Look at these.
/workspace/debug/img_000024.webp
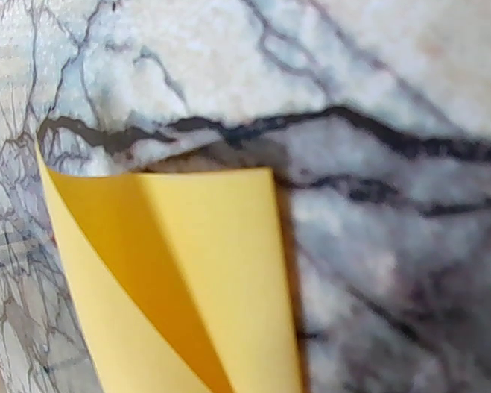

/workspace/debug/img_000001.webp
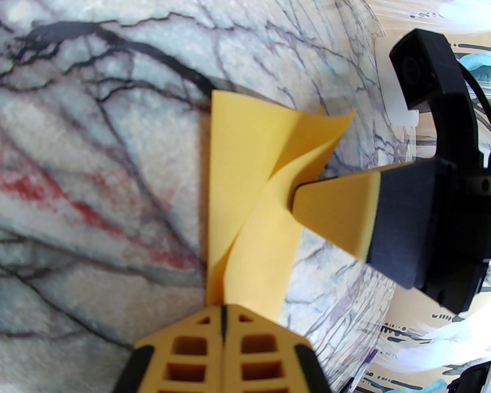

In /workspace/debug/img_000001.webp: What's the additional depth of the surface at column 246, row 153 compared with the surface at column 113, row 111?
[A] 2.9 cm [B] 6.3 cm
A
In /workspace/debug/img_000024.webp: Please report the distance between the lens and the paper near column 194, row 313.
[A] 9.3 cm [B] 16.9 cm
A
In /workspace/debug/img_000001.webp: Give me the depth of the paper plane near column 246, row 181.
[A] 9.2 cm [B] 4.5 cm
A
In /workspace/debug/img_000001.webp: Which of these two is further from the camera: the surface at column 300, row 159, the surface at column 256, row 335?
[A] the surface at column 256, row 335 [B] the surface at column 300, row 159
B
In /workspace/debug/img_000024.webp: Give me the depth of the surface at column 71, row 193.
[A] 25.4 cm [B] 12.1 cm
B
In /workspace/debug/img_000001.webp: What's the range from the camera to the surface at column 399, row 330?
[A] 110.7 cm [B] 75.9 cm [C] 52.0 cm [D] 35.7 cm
C
